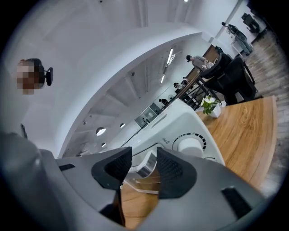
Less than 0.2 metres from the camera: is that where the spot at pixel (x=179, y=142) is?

yes

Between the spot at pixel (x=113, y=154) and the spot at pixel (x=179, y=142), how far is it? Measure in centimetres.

That's roughly 9.8 centimetres.

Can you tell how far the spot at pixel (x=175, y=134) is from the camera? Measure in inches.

Close to 4.0 inches.

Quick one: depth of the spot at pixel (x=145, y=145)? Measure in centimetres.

Its depth is about 13.3 centimetres.

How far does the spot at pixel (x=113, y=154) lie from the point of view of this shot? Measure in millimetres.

The depth is 73 millimetres.

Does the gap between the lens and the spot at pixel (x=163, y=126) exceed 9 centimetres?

yes

